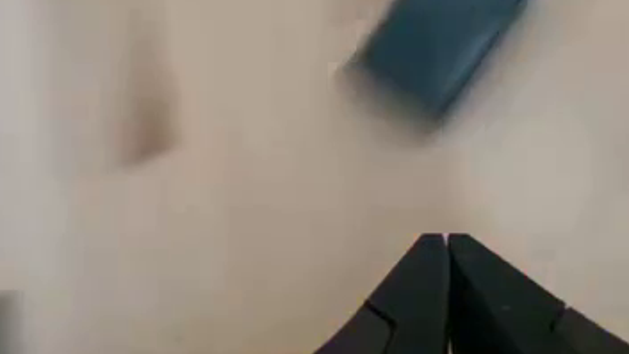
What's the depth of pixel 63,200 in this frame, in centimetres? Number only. 23.3
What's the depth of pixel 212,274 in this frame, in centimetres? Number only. 21.2
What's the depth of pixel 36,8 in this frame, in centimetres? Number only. 24.6
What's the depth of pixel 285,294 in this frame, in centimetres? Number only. 20.3
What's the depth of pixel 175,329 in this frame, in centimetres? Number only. 21.4
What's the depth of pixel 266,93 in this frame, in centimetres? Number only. 21.2
